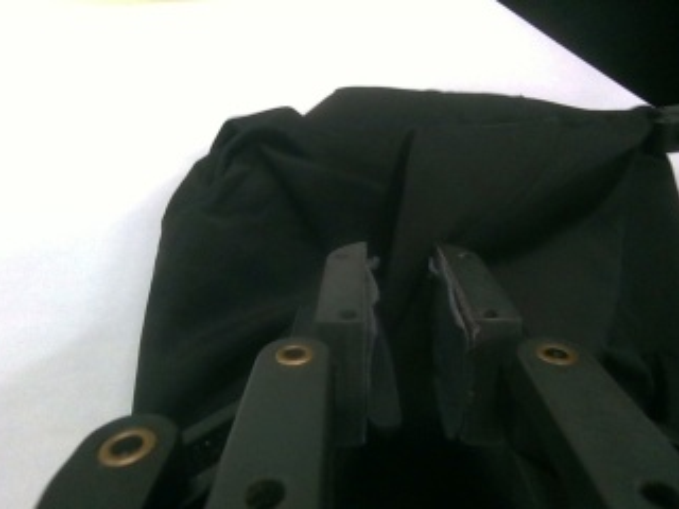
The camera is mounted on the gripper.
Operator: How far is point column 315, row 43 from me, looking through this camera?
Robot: 339 mm.
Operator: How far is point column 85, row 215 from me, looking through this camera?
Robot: 194 mm.
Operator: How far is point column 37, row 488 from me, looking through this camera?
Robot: 133 mm.
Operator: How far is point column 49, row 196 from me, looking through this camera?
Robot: 195 mm.
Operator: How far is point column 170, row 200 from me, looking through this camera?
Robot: 198 mm.
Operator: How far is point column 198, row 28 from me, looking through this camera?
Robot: 308 mm.
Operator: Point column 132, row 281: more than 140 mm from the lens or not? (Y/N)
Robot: Y.
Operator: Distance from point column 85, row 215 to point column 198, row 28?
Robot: 176 mm.
